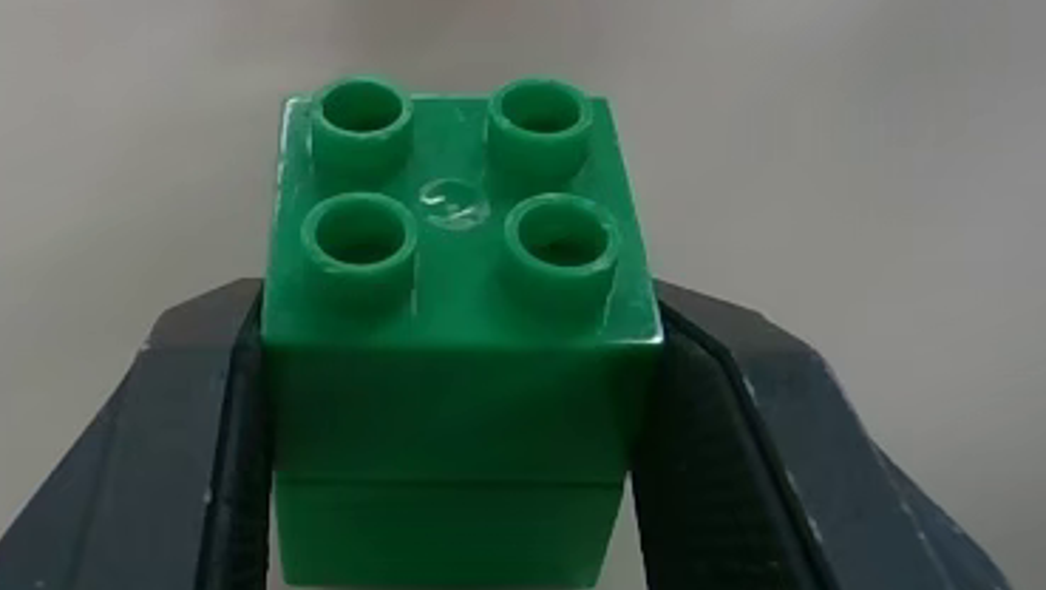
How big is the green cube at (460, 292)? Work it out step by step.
True size ~ 4.4 cm
Edges: (460, 97), (460, 582)
Size in the image = 582 - 97 = 485 px
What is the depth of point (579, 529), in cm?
10.4
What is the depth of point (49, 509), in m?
0.07
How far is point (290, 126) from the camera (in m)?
0.10
